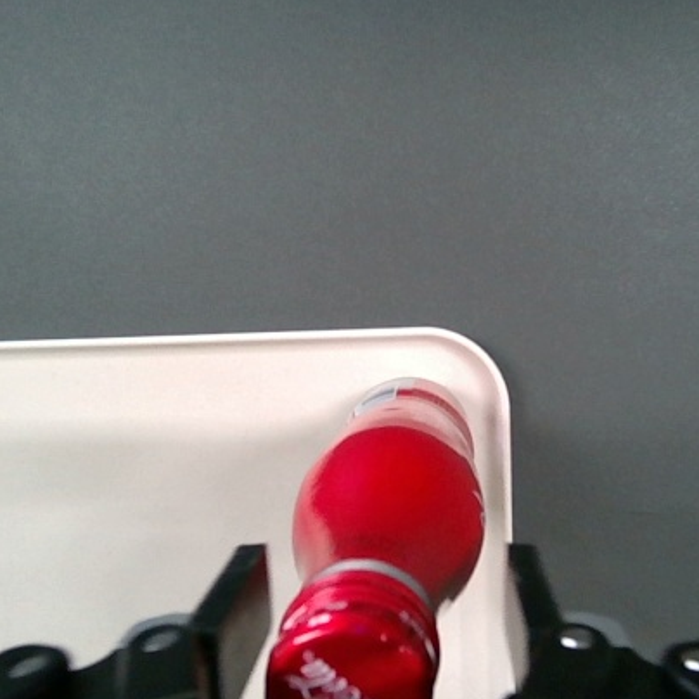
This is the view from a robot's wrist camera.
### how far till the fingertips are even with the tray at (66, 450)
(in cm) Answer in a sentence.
The approach depth from the fingertips to the tray at (66, 450) is about 14.0 cm.

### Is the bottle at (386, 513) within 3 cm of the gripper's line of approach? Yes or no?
yes

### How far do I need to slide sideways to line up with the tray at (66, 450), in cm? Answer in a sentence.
Measured sideways from the fingers, the position of the tray at (66, 450) is 14.9 cm left.

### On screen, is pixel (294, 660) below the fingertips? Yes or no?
Yes.

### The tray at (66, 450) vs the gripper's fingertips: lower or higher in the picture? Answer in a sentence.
The tray at (66, 450) is higher in the picture.

